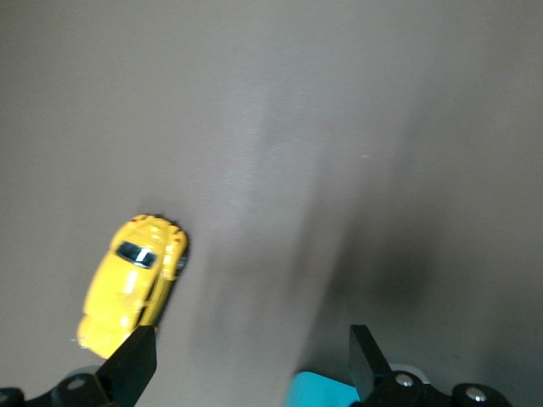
The yellow car seen at [140, 267] sits 91 mm from the gripper's fingertips.
